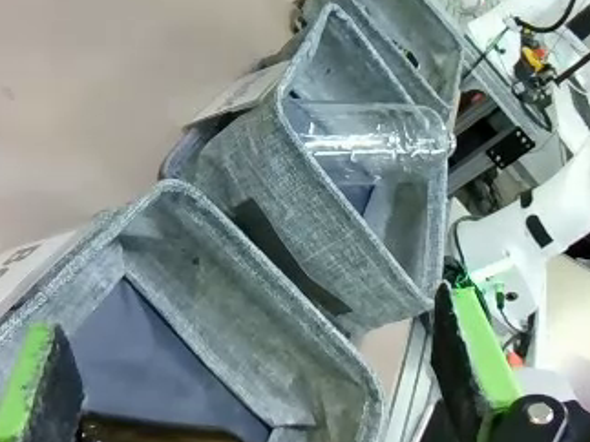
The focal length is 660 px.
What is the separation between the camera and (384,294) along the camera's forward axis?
0.51 meters

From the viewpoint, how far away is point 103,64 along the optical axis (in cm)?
53.0

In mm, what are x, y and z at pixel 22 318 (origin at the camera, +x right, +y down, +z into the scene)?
(-131, 50, 304)

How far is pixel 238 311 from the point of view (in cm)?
47.0

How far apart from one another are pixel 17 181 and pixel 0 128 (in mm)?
43

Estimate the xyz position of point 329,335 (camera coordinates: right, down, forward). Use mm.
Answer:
(25, 79, 453)

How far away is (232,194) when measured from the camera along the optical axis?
488 millimetres

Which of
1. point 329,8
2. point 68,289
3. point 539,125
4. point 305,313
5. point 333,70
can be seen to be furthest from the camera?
point 539,125

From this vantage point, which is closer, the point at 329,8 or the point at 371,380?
the point at 371,380

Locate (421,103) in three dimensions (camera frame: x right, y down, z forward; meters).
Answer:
(0.158, -0.143, 0.806)

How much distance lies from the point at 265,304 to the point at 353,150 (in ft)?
1.03

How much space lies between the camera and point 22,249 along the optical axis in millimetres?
380

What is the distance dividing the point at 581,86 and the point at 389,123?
218.0cm

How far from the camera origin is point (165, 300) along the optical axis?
450 mm

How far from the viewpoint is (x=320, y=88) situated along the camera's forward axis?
28.33 inches

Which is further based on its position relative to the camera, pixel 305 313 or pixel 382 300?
pixel 382 300

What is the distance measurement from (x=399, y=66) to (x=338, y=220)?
370mm

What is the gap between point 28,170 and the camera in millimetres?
425

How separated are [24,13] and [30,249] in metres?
0.23

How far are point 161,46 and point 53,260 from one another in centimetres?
32.5

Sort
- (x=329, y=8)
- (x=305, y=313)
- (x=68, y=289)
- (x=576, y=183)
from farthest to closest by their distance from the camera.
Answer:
(x=576, y=183) → (x=329, y=8) → (x=305, y=313) → (x=68, y=289)

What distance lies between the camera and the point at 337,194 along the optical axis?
47.1 centimetres

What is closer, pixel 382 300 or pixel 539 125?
pixel 382 300
